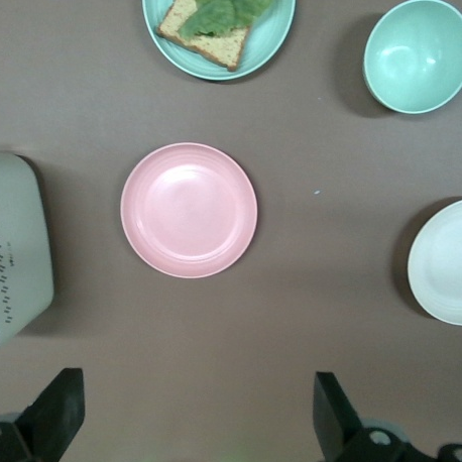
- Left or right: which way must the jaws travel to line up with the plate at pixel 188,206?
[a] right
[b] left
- b
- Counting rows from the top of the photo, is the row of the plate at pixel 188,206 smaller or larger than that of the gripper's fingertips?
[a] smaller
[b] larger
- a
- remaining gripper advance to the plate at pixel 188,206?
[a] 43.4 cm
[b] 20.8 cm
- a
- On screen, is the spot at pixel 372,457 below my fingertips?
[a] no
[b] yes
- b
